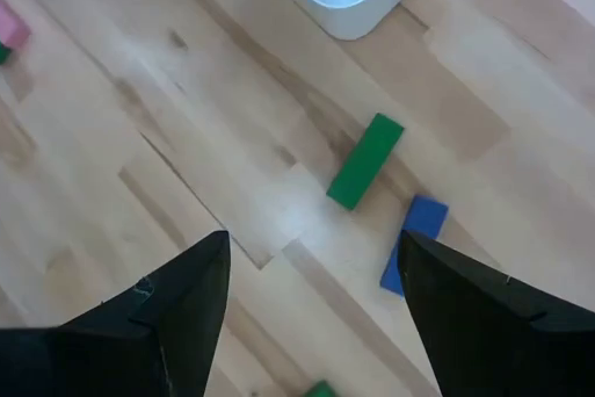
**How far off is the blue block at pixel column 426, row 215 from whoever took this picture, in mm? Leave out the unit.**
277

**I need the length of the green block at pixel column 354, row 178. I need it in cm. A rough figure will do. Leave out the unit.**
7

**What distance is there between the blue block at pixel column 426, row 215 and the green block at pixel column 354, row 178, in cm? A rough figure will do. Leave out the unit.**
6

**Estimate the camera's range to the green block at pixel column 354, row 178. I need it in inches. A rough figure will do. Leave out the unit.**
11

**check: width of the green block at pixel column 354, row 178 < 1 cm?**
No.

